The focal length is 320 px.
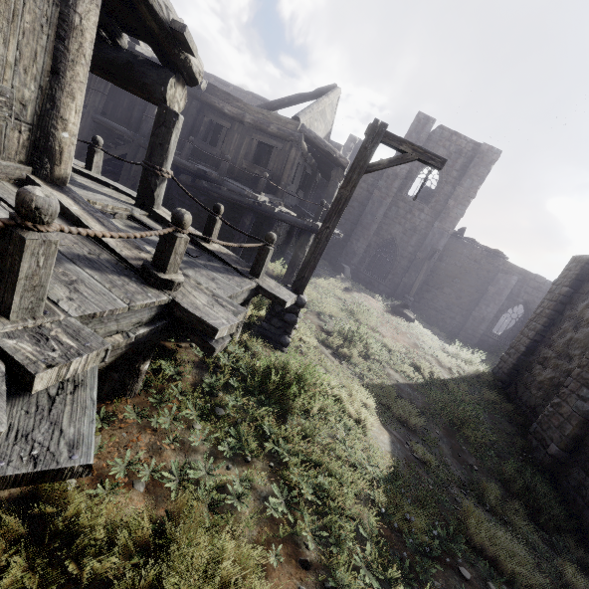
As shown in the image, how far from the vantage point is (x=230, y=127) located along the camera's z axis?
12892mm

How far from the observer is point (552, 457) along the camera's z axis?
854cm

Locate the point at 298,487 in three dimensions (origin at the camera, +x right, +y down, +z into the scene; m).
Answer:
(0.04, 2.09, 3.53)

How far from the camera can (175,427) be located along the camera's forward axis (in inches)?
139

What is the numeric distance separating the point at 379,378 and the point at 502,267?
17986mm

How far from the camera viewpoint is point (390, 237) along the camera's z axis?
22.9 m

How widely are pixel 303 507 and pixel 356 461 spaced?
1323 mm

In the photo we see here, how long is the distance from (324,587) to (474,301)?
23693 mm

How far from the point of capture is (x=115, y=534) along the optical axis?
2290 mm

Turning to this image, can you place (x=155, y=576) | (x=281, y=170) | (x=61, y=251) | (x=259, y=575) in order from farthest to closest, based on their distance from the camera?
(x=281, y=170)
(x=61, y=251)
(x=259, y=575)
(x=155, y=576)

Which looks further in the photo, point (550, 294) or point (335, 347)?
point (550, 294)

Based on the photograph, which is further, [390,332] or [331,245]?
[331,245]

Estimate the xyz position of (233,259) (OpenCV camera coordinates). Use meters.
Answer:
(-1.08, -0.63, 5.56)

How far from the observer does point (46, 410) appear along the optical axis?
5.94 feet

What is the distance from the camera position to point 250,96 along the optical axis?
31654 mm

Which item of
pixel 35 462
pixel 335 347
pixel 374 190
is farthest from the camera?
pixel 374 190

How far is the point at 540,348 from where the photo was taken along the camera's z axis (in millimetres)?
12112

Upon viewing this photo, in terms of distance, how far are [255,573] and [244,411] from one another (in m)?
1.83

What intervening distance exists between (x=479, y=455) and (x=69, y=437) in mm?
9244

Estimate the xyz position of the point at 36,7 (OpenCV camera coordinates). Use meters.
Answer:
(-2.44, -2.72, 2.87)

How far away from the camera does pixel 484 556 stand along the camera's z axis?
4264mm

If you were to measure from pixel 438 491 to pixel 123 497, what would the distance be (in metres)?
4.71

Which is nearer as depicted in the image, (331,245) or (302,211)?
(302,211)
